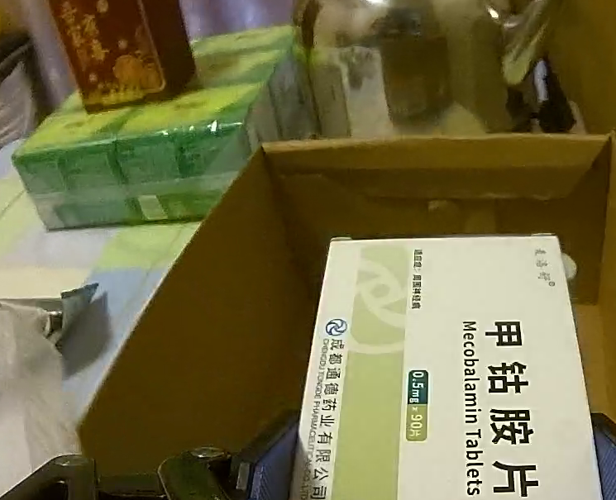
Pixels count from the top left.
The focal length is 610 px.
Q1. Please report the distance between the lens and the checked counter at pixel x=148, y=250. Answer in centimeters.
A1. 54.1

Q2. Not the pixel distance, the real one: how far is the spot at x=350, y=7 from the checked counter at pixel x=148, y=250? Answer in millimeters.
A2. 270

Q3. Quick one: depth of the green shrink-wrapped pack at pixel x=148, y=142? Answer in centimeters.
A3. 51.7

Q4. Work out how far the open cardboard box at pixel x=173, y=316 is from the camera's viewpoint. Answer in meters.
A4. 0.291

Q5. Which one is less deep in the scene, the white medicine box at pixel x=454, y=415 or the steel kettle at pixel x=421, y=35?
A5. white medicine box

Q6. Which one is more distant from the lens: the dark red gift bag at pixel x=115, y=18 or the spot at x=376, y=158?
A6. dark red gift bag at pixel x=115, y=18

